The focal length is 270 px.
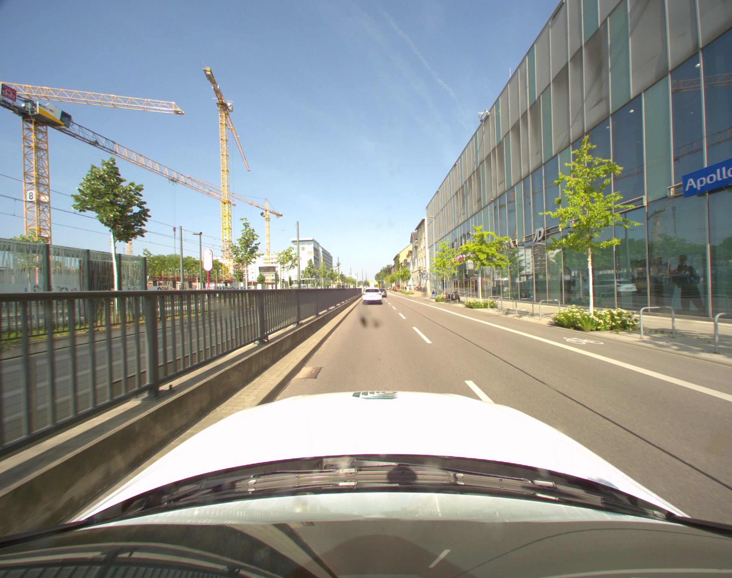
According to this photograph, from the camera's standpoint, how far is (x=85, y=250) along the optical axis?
9.83 meters

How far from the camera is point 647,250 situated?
11.3 metres

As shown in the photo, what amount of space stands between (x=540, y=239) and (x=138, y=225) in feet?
70.5

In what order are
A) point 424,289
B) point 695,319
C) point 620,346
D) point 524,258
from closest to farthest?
1. point 620,346
2. point 695,319
3. point 524,258
4. point 424,289

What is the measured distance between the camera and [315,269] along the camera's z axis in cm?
3993

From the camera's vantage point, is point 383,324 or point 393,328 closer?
point 393,328

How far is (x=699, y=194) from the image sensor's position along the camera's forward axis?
955cm

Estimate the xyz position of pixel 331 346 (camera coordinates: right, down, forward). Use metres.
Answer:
(-1.04, 1.54, 7.26)

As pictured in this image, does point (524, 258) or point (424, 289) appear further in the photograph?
point (424, 289)

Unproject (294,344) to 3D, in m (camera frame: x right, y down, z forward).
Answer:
(-1.79, 1.32, 6.42)

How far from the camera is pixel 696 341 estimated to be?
6.78 metres

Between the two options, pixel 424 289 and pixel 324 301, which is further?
pixel 424 289

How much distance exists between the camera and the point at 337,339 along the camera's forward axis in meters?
8.16

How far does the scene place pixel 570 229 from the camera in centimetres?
908

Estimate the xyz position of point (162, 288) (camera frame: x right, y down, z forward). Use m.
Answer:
(-2.04, 0.01, 2.68)

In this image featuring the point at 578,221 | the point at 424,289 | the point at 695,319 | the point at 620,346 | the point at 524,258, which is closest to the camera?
the point at 620,346

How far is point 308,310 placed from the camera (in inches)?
346

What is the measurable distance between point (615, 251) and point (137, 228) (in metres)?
20.2

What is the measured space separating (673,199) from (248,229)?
2230 cm

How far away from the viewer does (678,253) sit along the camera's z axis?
1135 inches

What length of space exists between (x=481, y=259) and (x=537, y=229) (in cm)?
414

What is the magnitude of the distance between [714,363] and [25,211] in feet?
213

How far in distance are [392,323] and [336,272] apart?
58.9m
